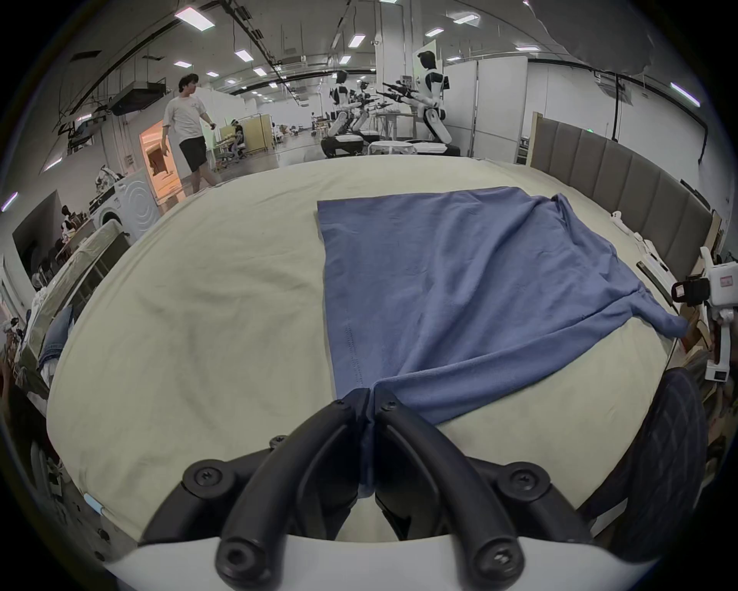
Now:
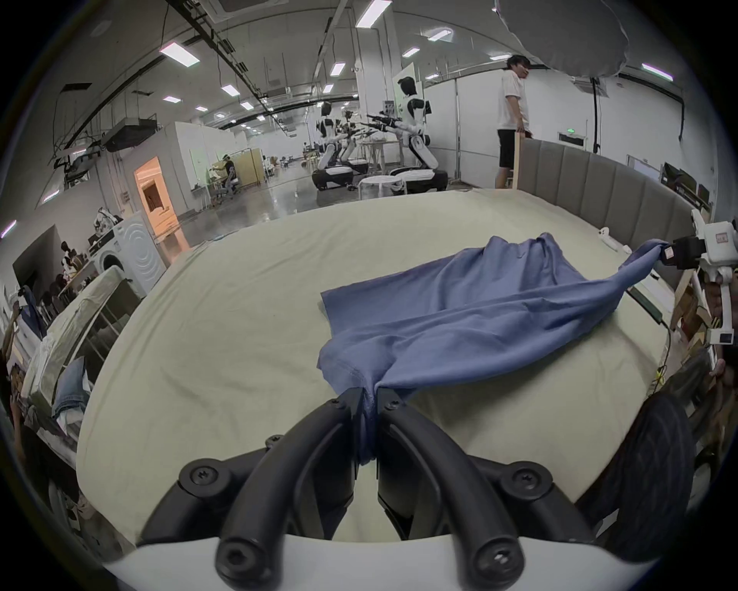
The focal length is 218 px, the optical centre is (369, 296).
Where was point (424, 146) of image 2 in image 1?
[439, 120]
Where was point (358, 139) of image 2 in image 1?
[371, 110]
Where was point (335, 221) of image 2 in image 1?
[340, 167]
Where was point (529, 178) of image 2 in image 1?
[544, 156]
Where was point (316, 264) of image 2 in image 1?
[315, 196]
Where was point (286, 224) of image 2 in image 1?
[288, 171]
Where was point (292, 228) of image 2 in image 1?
[295, 173]
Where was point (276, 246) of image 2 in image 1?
[276, 185]
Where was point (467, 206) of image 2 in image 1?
[478, 168]
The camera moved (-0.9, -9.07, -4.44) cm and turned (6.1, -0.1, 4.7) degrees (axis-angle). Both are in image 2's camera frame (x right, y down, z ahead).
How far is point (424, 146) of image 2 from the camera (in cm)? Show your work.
In image 1: (439, 120)
Lens distortion: too large to triangulate
Estimated depth ~ 220.1 cm
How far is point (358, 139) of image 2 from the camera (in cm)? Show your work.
In image 1: (371, 110)
Lens distortion: too large to triangulate
Estimated depth ~ 403.8 cm
